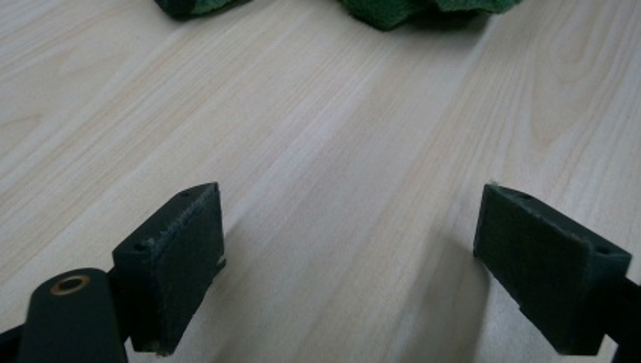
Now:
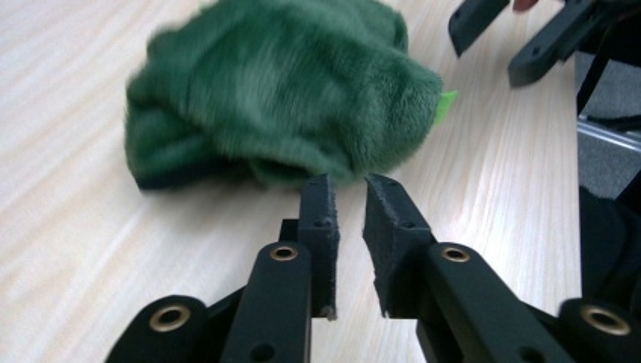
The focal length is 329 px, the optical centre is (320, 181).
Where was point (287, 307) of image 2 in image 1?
on the gripper
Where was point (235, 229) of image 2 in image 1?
[300, 41]
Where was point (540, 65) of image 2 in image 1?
moved
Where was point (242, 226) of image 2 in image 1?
[309, 40]
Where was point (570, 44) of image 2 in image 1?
moved
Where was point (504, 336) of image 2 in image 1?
on the gripper
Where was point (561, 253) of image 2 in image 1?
out of view
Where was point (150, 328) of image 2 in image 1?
on the gripper
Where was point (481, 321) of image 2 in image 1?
on the gripper
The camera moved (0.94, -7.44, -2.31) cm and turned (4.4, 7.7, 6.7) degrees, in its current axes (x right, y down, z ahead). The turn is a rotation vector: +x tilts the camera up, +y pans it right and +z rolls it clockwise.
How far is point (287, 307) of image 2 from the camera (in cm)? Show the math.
In image 1: it moves with the camera, so can't triangulate
Depth by eye ≈ 5.7 cm
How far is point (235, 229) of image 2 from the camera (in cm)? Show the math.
In image 1: (300, 41)
Lens distortion: small
With the camera's turn undone = (300, 41) rotated by (-4.4, -7.7, -6.7) degrees = (242, 73)
Disparity in y = 73 − 229 = -156 px
Pixels from centre = 73 − 181 = -108 px
Depth = (focal length × move down − pixels from centre × move ahead) ÷ disparity = (329 × (-7.44) − (-108) × (-2.31)) ÷ (-156) = (-2447.76 − 249.48) ÷ (-156) = -2697.24 ÷ (-156) = 17.3 cm
